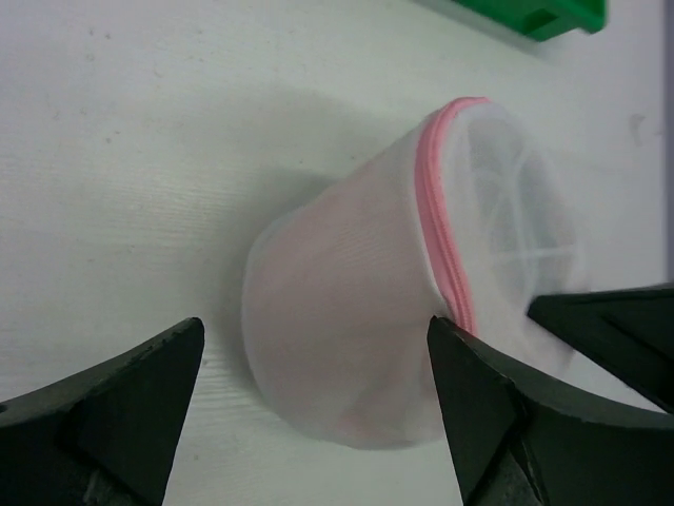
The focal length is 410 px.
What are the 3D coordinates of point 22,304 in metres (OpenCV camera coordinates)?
(-0.160, 0.024, 0.201)

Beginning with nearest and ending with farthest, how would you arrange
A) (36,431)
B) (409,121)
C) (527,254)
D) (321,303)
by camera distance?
(36,431)
(321,303)
(527,254)
(409,121)

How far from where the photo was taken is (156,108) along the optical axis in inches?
9.32

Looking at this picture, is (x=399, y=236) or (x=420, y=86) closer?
(x=399, y=236)

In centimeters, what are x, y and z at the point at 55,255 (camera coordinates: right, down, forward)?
(-14.8, 0.0, 20.9)

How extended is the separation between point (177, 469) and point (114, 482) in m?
0.176

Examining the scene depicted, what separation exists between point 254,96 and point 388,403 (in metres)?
0.207

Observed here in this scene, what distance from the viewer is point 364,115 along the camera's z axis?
315 mm

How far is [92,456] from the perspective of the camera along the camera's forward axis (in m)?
0.078

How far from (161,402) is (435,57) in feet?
1.156

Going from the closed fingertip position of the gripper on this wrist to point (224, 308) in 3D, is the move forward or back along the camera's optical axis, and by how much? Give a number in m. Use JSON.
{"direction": "forward", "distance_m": 0.107}

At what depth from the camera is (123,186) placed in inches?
8.92

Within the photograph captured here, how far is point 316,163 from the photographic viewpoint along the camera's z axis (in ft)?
0.957

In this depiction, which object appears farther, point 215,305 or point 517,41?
point 517,41

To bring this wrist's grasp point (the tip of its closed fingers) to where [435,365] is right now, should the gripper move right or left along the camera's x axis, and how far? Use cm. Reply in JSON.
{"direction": "right", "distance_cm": 3.9}

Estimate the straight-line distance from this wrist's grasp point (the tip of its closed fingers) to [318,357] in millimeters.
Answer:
52

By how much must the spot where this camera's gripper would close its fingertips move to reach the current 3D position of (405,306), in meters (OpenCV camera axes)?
(0.032, -0.006, 0.008)

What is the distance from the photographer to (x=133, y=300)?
22.8 centimetres

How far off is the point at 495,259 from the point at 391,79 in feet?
0.642

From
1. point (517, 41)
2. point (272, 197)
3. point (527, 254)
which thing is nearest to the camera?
point (527, 254)

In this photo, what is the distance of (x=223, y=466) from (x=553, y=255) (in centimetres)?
23.2

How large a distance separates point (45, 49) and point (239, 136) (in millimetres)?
106

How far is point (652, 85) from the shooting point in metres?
0.593

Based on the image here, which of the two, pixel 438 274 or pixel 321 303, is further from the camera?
pixel 321 303

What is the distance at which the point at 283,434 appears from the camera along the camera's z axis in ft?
0.895

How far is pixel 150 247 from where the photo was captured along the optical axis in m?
0.233

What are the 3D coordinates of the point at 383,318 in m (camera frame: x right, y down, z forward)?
(0.016, 0.025, 0.164)
